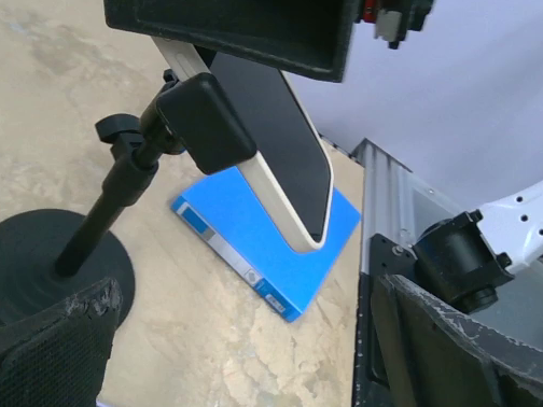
1. From this vantage point, how far off is the point at (232, 283)? Answer in inches. Tell me briefly.
Roughly 17.0 inches.
2. How far back from the lens is the point at (231, 113)? Answer in inches. Answer in a sentence.
That's 6.6 inches.
3. Give the 3D distance separating the point at (231, 113) and the point at (52, 255). Answer in inches. Answer in a sentence.
I'd say 9.2 inches.
4. Of the point at (247, 323) and the point at (52, 255), which sits deeper in the scene? Answer in a sentence.
The point at (247, 323) is farther.
5. distance from the point at (354, 345) to the point at (247, 323)? Answer in inches. Answer in a sentence.
It comes to 5.1 inches.
6. What's the depth to the point at (514, 132)? Answer in inches. Answer in a sentence.
I'd say 26.6 inches.
7. Let me know the depth of the point at (530, 88). Answer in inches. Tell me briefly.
About 24.6 inches from the camera.
